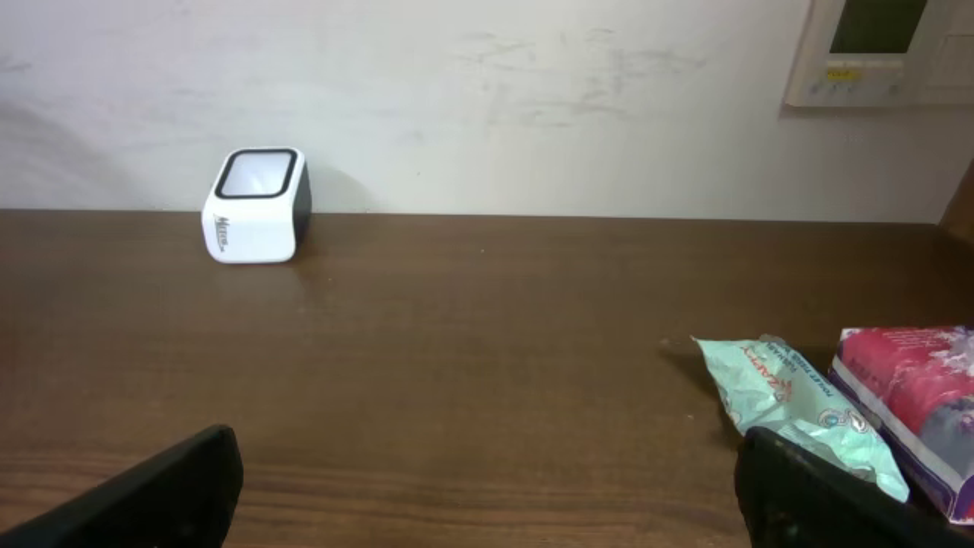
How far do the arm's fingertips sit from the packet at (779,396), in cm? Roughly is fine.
27 centimetres
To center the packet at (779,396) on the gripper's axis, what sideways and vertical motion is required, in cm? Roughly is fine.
right by 18 centimetres, down by 12 centimetres
